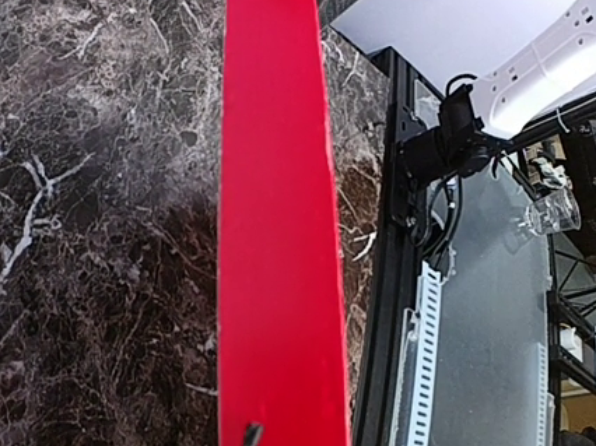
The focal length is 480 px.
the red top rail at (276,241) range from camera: 8.1 cm
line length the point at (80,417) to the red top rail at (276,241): 27.2 cm
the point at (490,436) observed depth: 58.6 cm
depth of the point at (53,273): 29.6 cm
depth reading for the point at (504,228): 78.9 cm
